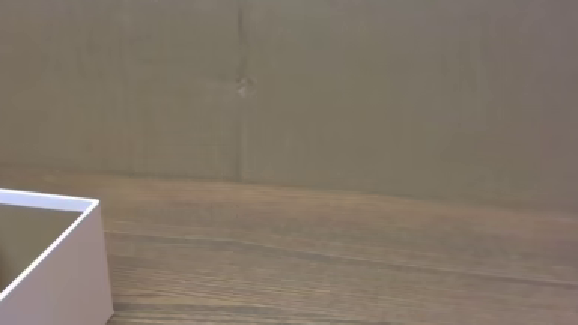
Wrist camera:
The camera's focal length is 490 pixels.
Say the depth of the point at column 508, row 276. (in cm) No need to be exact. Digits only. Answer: 48
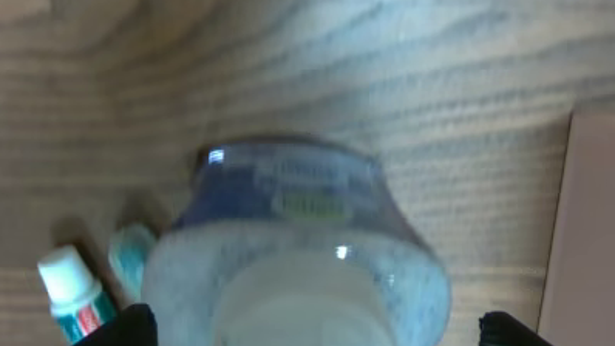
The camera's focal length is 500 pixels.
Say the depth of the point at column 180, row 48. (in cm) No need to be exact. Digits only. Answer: 20
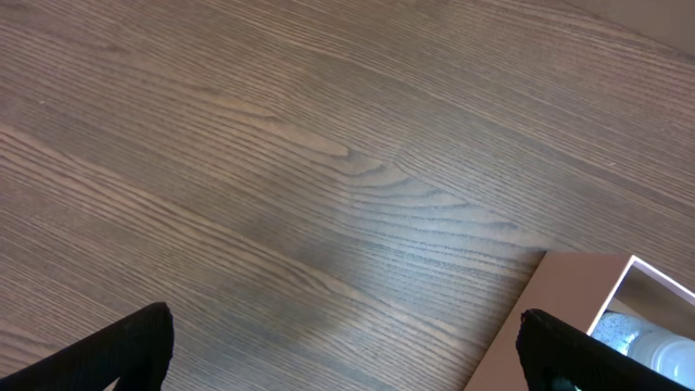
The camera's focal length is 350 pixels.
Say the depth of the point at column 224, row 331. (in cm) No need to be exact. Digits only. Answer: 33
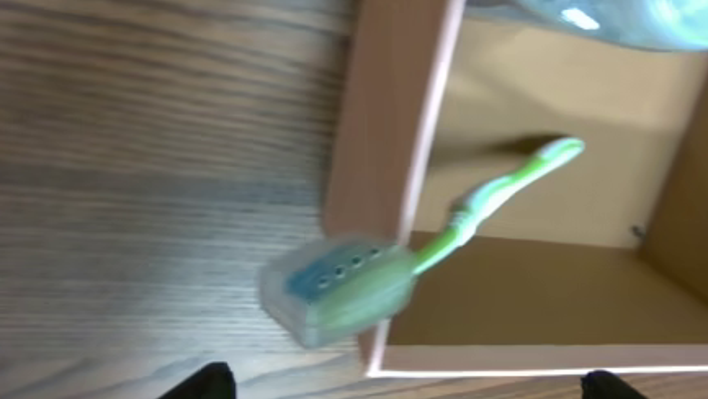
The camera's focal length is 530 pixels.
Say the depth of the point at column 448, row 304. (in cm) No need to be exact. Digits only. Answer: 20
